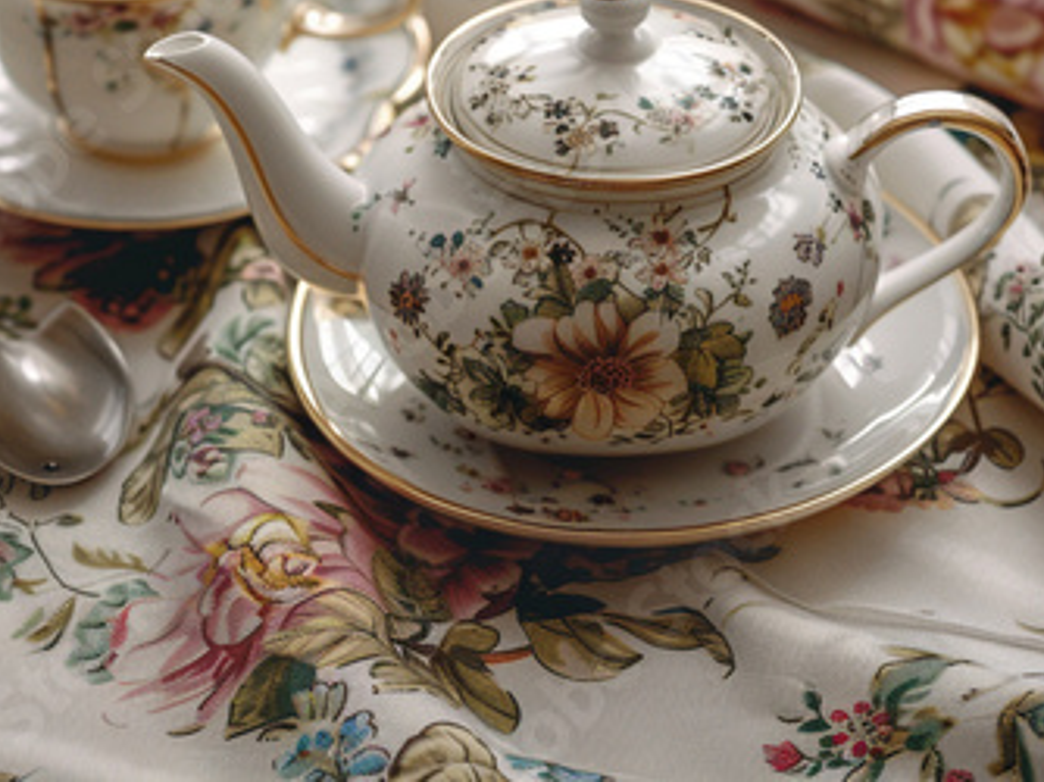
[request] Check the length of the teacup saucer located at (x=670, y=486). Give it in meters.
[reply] 0.142 metres
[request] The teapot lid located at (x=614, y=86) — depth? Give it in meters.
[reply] 0.563 metres
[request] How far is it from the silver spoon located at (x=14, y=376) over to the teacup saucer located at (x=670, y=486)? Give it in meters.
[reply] 0.160 metres
